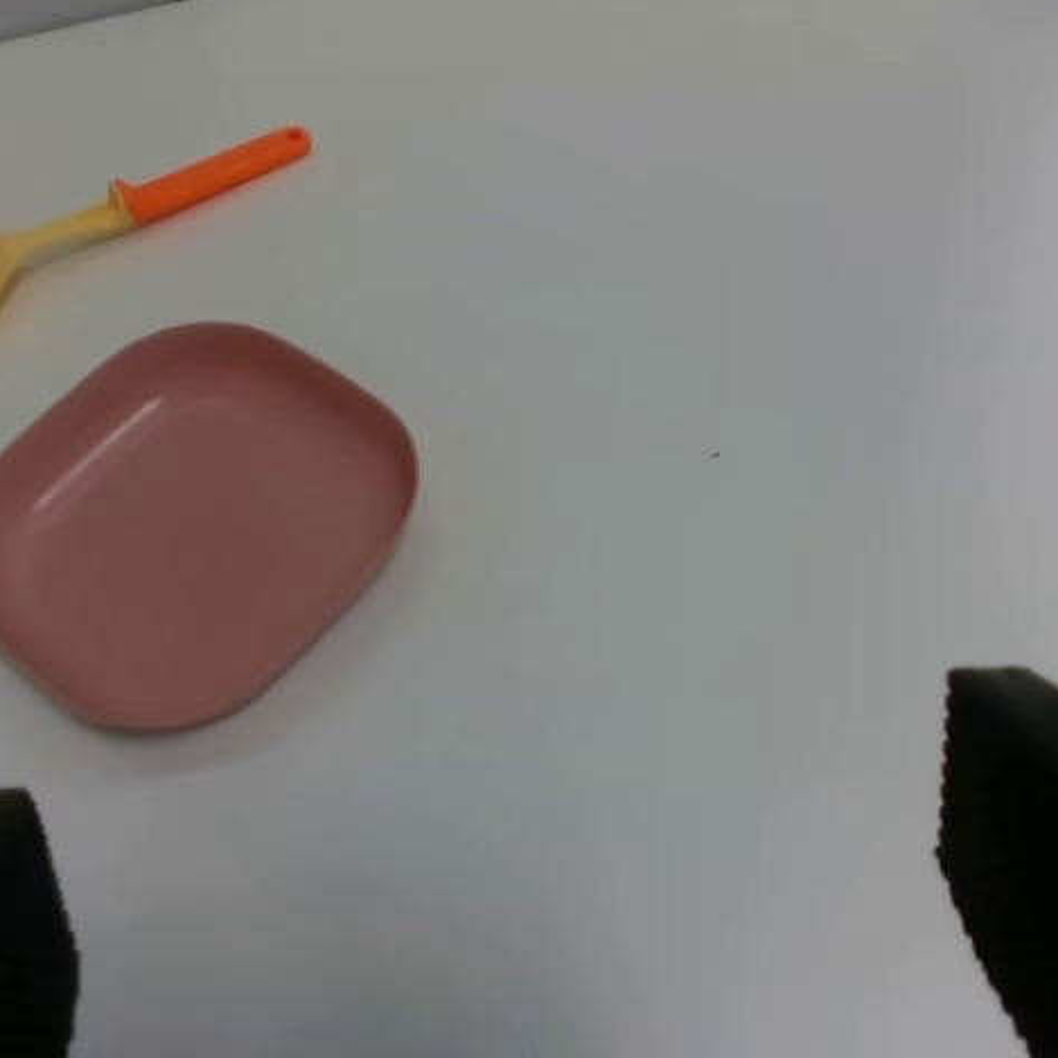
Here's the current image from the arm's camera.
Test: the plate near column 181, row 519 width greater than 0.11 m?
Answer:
Yes.
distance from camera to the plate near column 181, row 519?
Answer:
47 cm.
